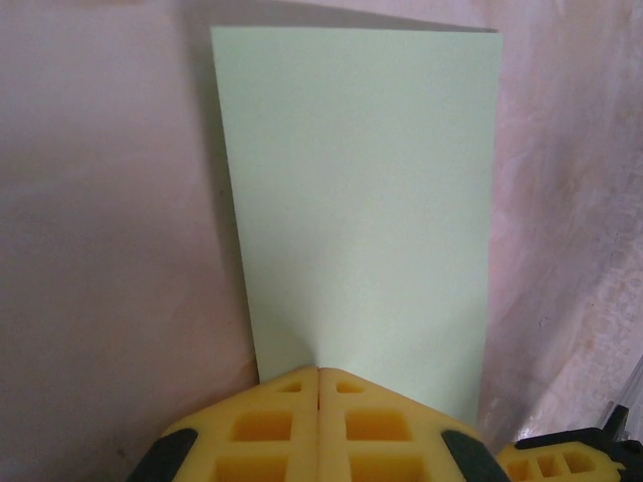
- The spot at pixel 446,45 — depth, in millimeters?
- 100 mm.
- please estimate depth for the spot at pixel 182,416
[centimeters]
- 7.3 cm.
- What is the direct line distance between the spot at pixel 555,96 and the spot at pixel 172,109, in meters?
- 0.153 m.
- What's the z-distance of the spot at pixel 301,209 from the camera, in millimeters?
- 80 mm.
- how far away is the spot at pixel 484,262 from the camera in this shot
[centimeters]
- 13.9 cm.
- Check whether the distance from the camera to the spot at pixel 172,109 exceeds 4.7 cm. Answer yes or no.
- Yes.
